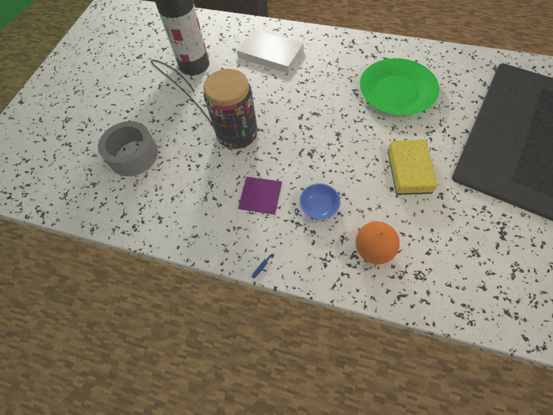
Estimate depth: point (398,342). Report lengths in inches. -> around 52.8 inches
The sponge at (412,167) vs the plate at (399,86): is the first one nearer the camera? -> yes
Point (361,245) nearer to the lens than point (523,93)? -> yes
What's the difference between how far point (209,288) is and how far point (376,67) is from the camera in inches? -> around 25.5 inches
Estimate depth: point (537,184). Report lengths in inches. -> around 26.4 inches
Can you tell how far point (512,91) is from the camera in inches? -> around 30.7 inches
